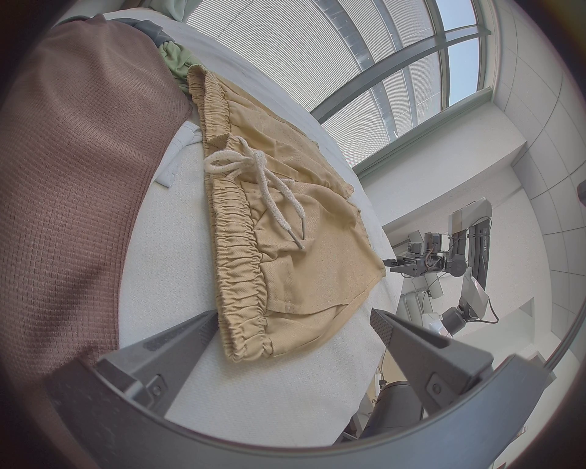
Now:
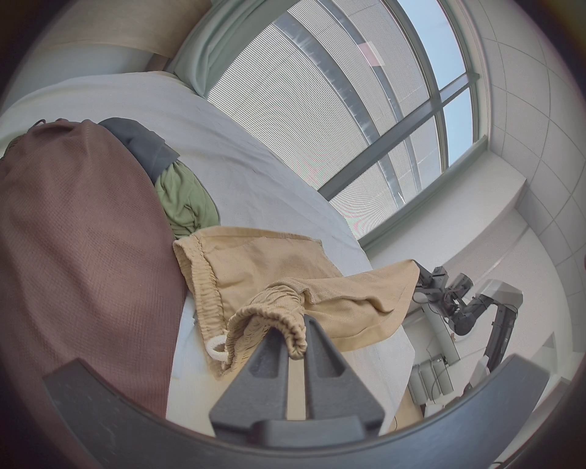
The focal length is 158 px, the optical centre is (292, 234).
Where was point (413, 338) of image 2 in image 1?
hidden
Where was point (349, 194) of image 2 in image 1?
[341, 119]
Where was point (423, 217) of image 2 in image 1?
[416, 152]
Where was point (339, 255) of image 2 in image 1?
[332, 164]
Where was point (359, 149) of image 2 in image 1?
[351, 75]
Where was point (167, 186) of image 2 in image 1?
[169, 49]
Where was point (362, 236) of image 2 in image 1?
[353, 166]
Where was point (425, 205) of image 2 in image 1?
[420, 141]
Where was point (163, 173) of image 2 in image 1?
[165, 43]
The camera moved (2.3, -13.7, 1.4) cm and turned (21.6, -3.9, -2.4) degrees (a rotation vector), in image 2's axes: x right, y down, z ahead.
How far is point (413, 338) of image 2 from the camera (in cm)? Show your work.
In image 1: hidden, so can't triangulate
Depth ≈ 172.3 cm
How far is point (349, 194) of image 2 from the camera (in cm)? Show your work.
In image 1: (341, 119)
Lens distortion: too large to triangulate
Depth ≈ 160.1 cm
